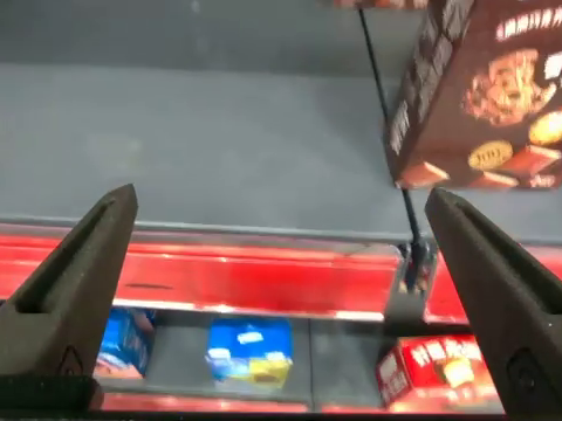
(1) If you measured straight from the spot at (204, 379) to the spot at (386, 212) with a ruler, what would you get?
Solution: roughly 44.2 cm
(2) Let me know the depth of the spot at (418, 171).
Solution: roughly 20.6 cm
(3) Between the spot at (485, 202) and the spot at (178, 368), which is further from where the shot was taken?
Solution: the spot at (178, 368)
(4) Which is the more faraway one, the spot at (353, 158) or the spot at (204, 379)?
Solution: the spot at (204, 379)
